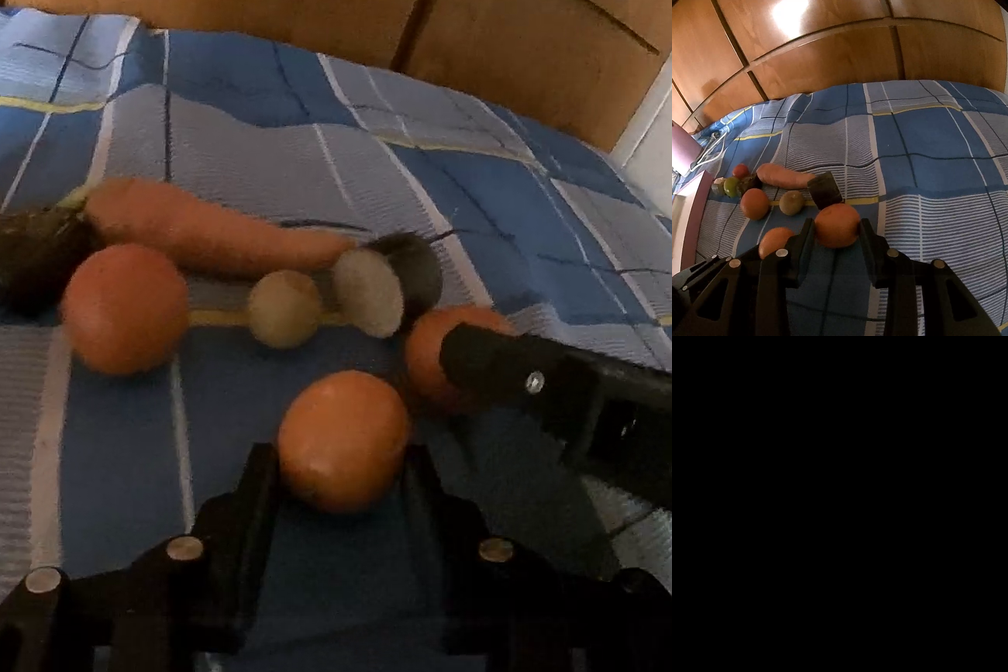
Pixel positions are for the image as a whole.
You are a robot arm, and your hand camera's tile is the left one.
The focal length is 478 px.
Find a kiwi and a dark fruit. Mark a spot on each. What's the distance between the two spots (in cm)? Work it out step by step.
Kiwi: pixel (285, 309), depth ≈ 15.1 cm
Dark fruit: pixel (33, 258), depth ≈ 13.2 cm
Gap across the image ≈ 8.5 cm
Depth gap = 15.1 − 13.2 = 1.9 cm
Straight-line distance = √(gap across the image² + depth gap²) = √(8.5² + 1.9²) = 8.7 cm
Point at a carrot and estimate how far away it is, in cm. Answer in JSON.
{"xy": [203, 231], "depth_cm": 16.5}
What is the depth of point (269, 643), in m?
0.096
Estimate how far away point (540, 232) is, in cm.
27.4
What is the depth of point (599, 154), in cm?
49.1
